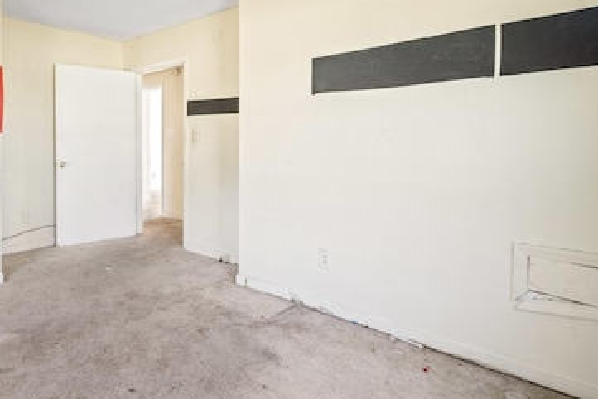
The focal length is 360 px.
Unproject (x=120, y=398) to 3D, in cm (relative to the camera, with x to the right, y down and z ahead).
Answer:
(-85, 90, 167)

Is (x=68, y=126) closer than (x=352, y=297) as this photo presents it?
No

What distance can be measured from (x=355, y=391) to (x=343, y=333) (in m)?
0.55

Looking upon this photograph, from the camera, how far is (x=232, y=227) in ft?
12.1

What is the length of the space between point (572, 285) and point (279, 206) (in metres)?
1.66

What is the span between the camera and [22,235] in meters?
3.54

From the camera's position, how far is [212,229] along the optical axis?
3.83 m

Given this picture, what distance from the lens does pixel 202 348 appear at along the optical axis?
84.5 inches

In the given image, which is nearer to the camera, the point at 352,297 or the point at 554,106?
the point at 554,106

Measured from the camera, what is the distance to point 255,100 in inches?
113

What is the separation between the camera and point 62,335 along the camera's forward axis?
2095mm

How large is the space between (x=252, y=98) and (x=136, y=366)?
6.63ft

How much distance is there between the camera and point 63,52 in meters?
3.62

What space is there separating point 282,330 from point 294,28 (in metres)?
2.10

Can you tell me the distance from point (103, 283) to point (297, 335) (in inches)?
65.6

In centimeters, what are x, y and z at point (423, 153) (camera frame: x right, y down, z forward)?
(68, -30, 231)

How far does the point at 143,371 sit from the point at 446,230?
1.80 m

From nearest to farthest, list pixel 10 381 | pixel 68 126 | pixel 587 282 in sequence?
pixel 10 381, pixel 587 282, pixel 68 126

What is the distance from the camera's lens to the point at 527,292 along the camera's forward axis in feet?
7.04

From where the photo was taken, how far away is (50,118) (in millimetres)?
3631

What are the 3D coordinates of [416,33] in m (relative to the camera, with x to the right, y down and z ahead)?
(0.66, -1.00, 2.23)

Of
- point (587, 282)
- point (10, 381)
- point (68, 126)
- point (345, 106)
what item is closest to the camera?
point (10, 381)

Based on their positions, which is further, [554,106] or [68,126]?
[68,126]
